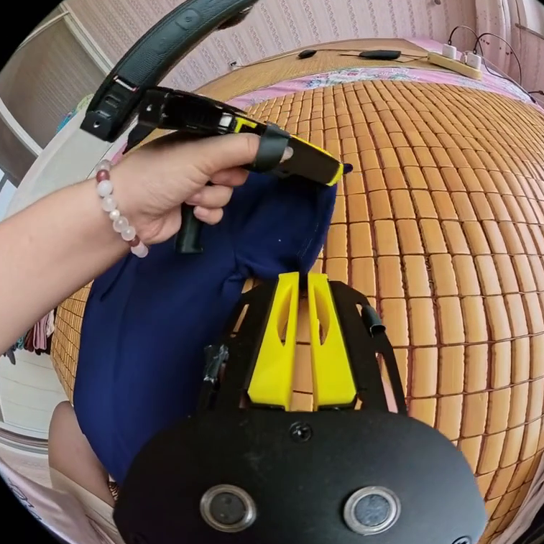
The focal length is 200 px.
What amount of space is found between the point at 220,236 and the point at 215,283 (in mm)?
52

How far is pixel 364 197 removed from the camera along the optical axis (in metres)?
0.173

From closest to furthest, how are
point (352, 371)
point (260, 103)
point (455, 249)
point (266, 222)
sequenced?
point (352, 371) → point (455, 249) → point (266, 222) → point (260, 103)

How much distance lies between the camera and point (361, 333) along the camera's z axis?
0.242 ft

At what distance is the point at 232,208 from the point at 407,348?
215mm

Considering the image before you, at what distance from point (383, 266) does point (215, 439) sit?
151 mm

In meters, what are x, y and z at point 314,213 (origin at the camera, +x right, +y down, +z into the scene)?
(0.038, -0.055, 0.179)

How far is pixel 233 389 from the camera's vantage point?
0.200ft

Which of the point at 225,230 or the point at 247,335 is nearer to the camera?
the point at 247,335

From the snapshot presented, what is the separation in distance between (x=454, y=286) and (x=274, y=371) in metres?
0.144

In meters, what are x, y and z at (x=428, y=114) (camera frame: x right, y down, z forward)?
(0.221, -0.239, 0.184)

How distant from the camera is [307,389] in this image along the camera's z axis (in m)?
0.129

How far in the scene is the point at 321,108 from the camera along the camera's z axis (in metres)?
0.277

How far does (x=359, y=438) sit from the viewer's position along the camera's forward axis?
0.125ft

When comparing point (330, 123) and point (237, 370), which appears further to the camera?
point (330, 123)

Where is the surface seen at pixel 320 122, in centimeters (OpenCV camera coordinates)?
(6.6, -23.1, 25.6)

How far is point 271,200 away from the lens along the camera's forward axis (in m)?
0.200

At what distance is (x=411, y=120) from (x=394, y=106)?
51 mm

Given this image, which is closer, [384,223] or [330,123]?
[384,223]

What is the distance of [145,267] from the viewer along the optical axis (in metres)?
0.266

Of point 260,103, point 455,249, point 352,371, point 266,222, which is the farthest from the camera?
point 260,103

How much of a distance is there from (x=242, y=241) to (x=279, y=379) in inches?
6.06

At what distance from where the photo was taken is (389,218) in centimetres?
15.4
